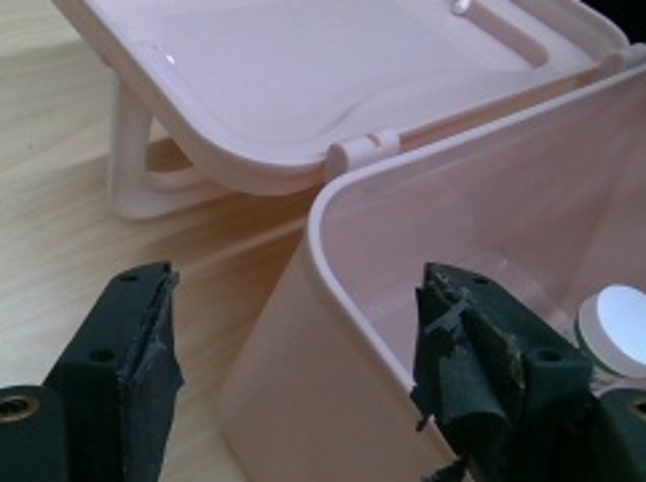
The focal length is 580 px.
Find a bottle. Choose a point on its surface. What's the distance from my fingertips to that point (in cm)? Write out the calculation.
Where the fingertips would meet: pixel (298, 319), depth ≈ 11.4 cm
Bottle: pixel (625, 336), depth ≈ 24.7 cm
Ahead = object depth - fingertip depth = 24.7 - 11.4 = 13.3 cm
Right of the fingertips ≈ 15.1 cm
Down from the fingertips ≈ 1.6 cm
Total distance = √(ahead² + right² + down²) = √(13.3² + 15.1² + 1.6²) = 20.2 cm
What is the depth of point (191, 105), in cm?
16.2
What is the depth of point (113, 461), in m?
0.075
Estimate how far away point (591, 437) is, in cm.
7.1
